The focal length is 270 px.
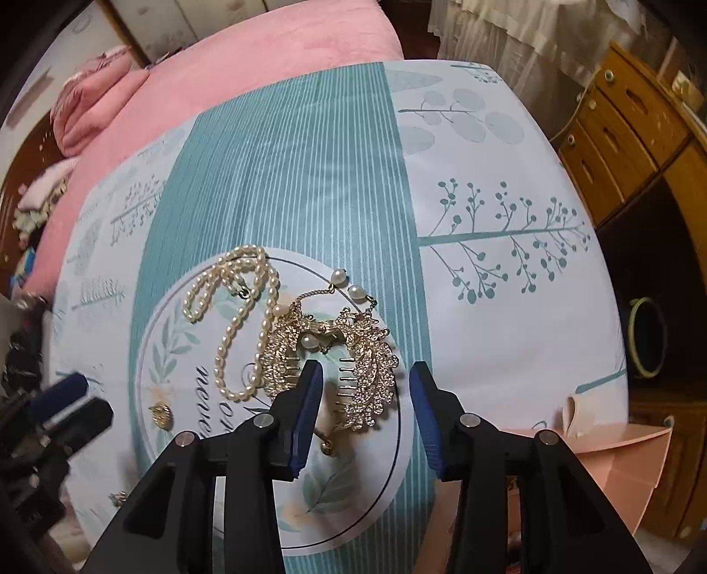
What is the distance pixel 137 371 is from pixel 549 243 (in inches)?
12.32

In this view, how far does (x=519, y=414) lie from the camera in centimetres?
12.1

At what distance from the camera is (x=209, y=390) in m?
0.143

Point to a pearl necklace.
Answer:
[241,309]

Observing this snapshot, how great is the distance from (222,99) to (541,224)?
1.228 ft

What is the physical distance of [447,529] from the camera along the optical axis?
0.107m

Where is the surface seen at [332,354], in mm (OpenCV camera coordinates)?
(-17, 26, 140)

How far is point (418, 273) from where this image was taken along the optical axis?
0.479 ft

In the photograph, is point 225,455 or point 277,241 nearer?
point 225,455

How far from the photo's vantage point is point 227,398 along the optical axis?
0.459 ft

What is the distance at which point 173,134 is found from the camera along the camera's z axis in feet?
0.753

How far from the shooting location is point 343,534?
113mm

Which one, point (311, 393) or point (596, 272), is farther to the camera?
point (596, 272)

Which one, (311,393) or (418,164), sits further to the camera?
(418,164)

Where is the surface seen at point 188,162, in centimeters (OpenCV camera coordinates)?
(-17.8, -14.4, 20.3)

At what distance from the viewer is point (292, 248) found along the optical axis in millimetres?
159

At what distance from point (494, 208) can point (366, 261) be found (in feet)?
0.293

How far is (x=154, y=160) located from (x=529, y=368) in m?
0.419
